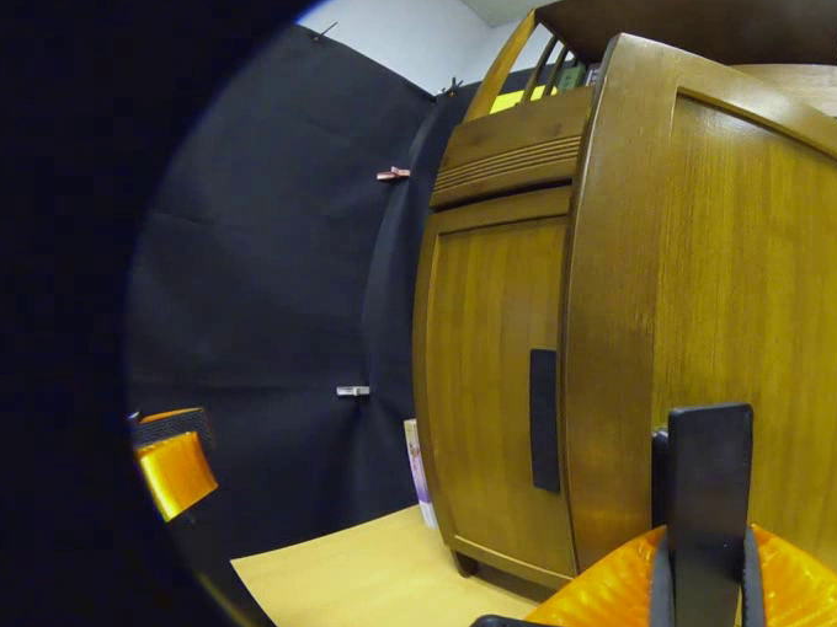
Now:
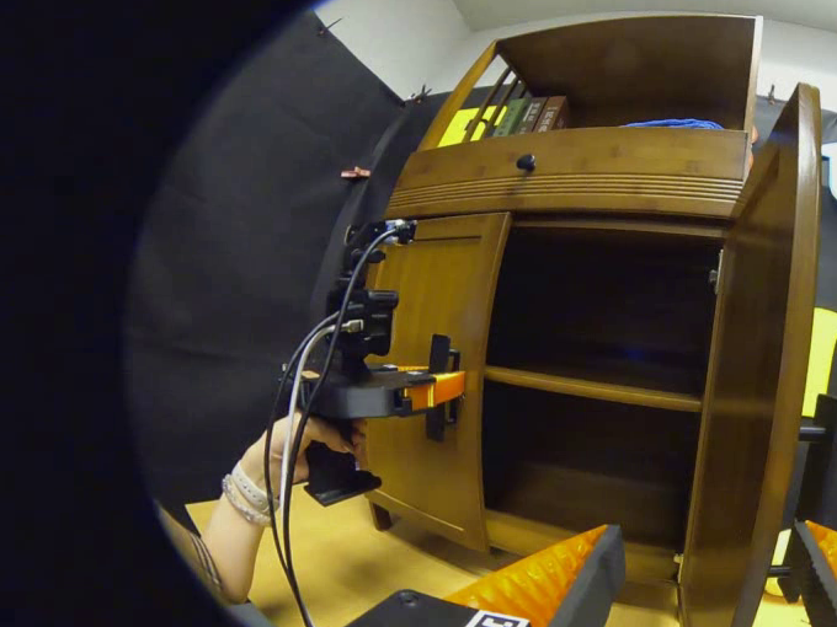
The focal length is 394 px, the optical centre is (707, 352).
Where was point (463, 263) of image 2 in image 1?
[553, 249]
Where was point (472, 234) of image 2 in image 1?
[560, 211]
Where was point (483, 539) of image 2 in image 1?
hidden
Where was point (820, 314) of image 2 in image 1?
out of view
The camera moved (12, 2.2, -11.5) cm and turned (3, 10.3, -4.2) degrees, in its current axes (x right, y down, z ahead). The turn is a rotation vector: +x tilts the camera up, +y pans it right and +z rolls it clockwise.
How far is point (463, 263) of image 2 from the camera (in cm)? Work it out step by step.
Match in image 1: (553, 249)
Lens distortion: too large to triangulate
Estimated depth ≈ 44.2 cm
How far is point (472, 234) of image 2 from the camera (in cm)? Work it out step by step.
Match in image 1: (560, 211)
Lens distortion: too large to triangulate
Estimated depth ≈ 44.2 cm
